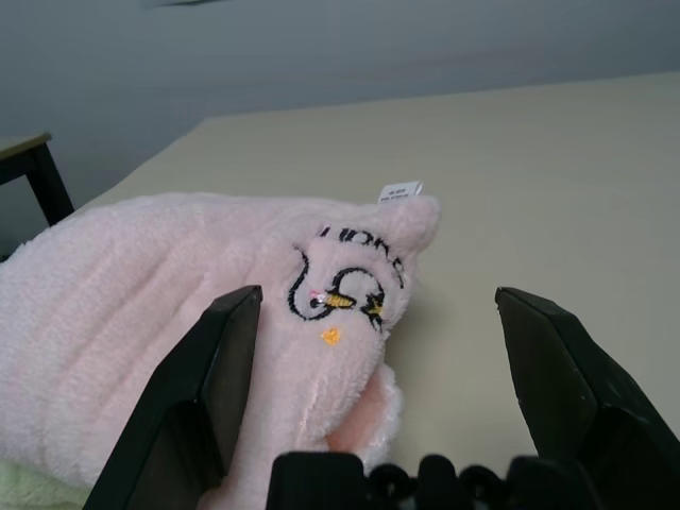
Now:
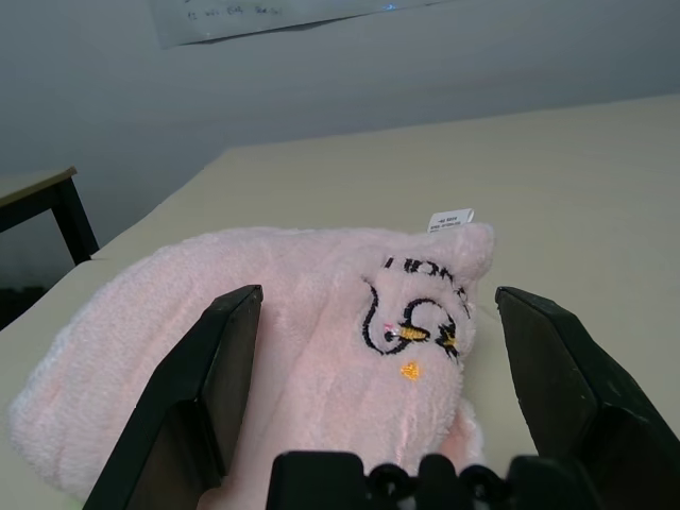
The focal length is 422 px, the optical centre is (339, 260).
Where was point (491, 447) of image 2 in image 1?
[415, 415]
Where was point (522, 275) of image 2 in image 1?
[472, 252]
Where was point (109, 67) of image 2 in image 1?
[84, 26]
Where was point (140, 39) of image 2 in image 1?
out of view
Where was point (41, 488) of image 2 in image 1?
out of view
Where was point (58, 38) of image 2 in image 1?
out of view
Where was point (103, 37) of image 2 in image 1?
out of view
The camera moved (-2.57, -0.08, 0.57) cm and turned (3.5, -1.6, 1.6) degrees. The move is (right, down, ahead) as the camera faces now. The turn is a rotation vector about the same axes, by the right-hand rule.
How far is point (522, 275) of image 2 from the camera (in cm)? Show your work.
In image 1: (472, 252)
Lens distortion: small
Corrected for the turn = (472, 252) rotated by (-3.5, 1.6, -1.6) degrees = (485, 274)
Shift in x = 485 - 522 = -37 px
Pixels from centre = 485 - 339 = 146 px
Depth = (focal length × move right - pixels from centre × move ahead) / shift = (422 × (-2.57) - 146 × 0.57) / (-37) = (-1084.54 - 83.22) / (-37) = -1167.76 / (-37) = 31.6 cm
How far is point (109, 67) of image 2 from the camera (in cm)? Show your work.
In image 1: (84, 26)
Lens distortion: small
Corrected for the turn = (84, 26) rotated by (-3.5, 1.6, -1.6) degrees = (101, 69)
Shift in x = 101 - 109 = -8 px, too small to triangulate
Estimated depth ≈ 116.2 cm
